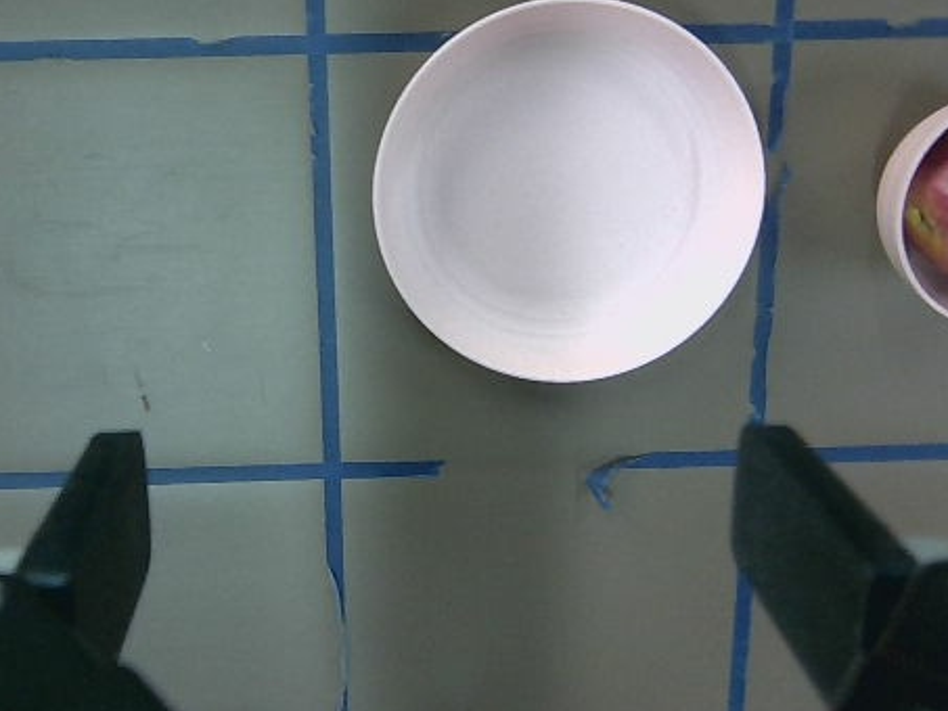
For alignment with the bowl at pixel x=572, y=164, would you move the gripper left or right? I'd say right.
how much further does the gripper need to advance to be level with the bowl at pixel x=572, y=164
I need it in cm. Approx. 35.6 cm.
